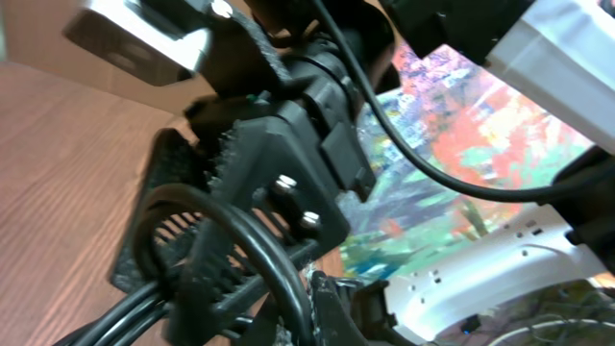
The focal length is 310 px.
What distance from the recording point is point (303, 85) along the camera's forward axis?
12.7cm

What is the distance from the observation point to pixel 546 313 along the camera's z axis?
3.653 ft

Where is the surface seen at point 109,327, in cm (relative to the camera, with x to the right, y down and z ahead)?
(-6.9, 5.3, 10.7)

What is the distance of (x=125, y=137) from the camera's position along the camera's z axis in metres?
0.655

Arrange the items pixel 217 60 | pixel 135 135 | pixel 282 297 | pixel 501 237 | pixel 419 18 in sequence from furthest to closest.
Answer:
pixel 135 135 > pixel 501 237 > pixel 419 18 > pixel 217 60 > pixel 282 297

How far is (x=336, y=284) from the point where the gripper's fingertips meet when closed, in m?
0.487

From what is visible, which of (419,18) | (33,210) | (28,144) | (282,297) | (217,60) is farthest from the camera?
(28,144)

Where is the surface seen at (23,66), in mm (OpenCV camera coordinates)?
(-642, -241, 698)

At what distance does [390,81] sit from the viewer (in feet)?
0.709

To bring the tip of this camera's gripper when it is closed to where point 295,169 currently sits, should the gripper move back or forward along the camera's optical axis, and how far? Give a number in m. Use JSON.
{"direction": "forward", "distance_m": 0.020}

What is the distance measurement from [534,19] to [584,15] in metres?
0.033

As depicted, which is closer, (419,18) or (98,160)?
(419,18)

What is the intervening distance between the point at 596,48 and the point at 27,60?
97.3cm

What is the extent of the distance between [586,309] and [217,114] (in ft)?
4.441

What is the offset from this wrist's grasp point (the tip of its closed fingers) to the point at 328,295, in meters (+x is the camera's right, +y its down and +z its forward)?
(0.006, -0.005, -0.021)

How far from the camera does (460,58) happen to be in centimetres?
76.3

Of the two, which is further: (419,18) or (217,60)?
(419,18)

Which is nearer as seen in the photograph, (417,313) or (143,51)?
(143,51)

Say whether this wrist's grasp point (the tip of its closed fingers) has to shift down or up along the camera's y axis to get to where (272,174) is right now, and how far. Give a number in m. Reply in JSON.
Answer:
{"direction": "up", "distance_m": 0.033}

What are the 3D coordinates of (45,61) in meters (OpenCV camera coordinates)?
(-0.597, -0.256, 0.702)

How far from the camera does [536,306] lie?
1.171m

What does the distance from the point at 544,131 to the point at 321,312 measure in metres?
1.084

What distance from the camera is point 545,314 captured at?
111.5 centimetres

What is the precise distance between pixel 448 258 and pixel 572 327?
3.576 ft

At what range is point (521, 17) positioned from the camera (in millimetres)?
167

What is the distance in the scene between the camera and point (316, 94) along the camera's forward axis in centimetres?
12.2

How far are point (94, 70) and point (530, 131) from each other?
115.9cm
